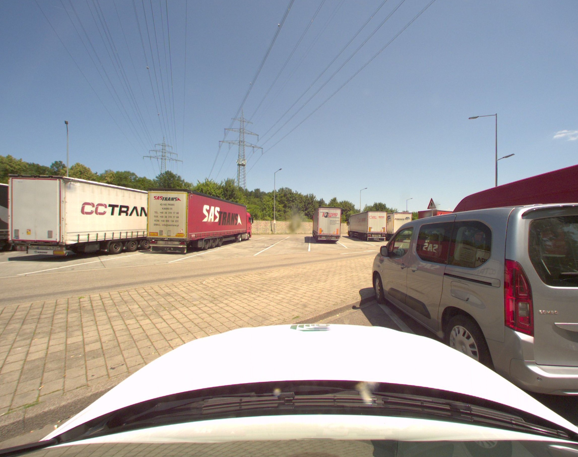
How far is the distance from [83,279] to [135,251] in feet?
31.6

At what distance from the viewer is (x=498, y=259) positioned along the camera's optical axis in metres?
1.98

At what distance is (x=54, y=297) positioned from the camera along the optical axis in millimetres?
6028

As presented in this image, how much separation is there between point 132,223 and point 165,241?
2.82 metres

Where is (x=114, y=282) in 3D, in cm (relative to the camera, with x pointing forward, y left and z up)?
(768, 516, -158)

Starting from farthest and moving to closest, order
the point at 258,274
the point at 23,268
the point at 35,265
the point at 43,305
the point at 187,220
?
1. the point at 187,220
2. the point at 35,265
3. the point at 23,268
4. the point at 258,274
5. the point at 43,305

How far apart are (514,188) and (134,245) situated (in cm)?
1938

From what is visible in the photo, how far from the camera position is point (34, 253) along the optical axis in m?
12.7

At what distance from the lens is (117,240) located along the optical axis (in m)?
15.4

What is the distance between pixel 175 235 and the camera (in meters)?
15.7

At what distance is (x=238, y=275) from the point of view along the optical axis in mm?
7597

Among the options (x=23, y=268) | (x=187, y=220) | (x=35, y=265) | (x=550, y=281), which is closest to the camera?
(x=550, y=281)

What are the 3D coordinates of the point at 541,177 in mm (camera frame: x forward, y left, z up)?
(4016, -4495, 904)

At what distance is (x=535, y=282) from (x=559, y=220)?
599 mm

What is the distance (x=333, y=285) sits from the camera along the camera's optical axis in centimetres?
628

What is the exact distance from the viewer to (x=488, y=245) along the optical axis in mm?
2095

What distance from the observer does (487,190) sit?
548cm

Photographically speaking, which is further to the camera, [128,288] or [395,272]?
[128,288]

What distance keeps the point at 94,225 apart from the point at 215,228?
7.51 metres

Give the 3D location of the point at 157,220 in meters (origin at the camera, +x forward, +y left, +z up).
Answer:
(15.77, 8.04, 0.48)

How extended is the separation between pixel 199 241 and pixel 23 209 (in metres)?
8.23

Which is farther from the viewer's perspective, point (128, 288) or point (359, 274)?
point (359, 274)
